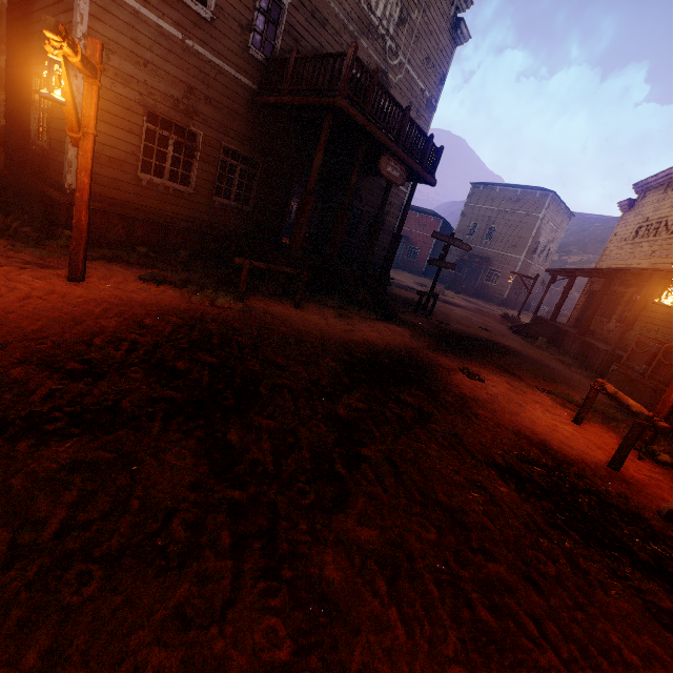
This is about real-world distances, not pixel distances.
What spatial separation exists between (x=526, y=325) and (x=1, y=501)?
19.5 metres

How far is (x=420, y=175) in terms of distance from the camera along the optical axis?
11461 millimetres

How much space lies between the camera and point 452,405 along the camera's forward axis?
208 inches

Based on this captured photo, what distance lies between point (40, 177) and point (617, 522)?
12613mm

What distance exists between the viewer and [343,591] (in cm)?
199

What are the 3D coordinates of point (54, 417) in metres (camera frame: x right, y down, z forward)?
(-2.18, 0.63, 2.60)

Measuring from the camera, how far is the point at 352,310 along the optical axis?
9.77 meters

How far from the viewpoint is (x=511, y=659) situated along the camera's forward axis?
191 centimetres

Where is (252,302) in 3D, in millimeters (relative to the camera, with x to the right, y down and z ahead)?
(-1871, -765, 7531)

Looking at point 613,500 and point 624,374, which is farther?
point 624,374

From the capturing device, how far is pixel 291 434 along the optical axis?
331 centimetres

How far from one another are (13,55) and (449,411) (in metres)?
14.0

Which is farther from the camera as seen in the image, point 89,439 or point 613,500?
point 613,500

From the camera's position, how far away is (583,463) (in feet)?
15.3

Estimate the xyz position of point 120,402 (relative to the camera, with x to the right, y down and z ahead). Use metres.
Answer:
(-1.92, 0.58, 2.99)

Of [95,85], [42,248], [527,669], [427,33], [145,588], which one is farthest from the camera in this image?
[427,33]

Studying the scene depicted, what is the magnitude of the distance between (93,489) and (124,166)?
8.20 metres

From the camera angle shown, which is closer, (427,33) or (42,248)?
(42,248)

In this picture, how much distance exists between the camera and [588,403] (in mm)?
6043

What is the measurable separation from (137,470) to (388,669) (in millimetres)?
1936

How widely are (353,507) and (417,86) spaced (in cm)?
1744

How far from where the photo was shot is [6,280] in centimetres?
472

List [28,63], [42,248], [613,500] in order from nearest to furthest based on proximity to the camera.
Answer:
[613,500]
[42,248]
[28,63]
